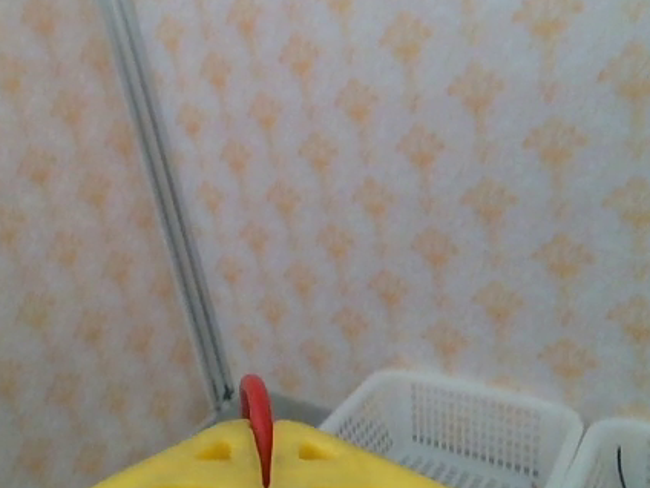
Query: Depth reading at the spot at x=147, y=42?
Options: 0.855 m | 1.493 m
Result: 0.855 m
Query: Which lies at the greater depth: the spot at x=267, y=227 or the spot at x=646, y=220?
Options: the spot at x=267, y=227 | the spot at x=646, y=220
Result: the spot at x=267, y=227
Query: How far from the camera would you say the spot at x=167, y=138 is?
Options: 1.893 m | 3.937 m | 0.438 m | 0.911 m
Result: 0.911 m
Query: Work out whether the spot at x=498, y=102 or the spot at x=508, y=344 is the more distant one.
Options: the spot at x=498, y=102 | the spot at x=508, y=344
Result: the spot at x=508, y=344
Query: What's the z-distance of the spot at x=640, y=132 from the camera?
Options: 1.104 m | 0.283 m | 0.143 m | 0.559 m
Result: 0.559 m
